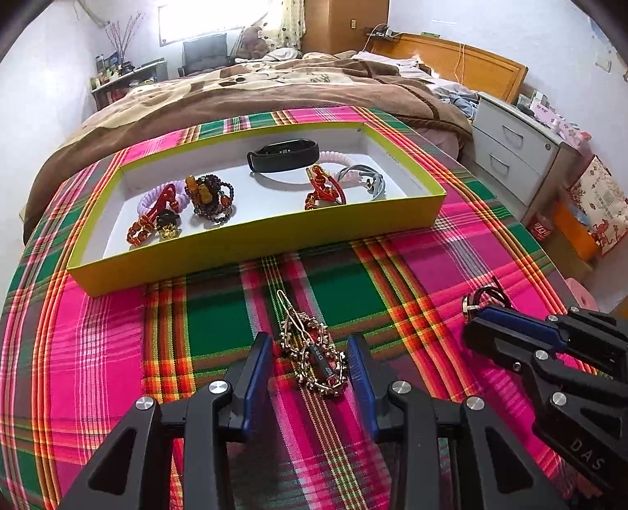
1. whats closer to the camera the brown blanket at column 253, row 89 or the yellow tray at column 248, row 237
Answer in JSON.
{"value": "yellow tray"}
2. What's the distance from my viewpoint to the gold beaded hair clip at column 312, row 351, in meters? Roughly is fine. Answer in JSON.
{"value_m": 0.12}
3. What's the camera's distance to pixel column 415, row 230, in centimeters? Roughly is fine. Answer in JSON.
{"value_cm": 19}
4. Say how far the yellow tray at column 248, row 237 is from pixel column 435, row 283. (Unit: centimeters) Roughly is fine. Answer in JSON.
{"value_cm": 12}
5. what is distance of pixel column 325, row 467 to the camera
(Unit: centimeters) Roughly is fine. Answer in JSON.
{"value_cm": 8}
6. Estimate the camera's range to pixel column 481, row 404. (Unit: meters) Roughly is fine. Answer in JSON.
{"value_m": 0.06}
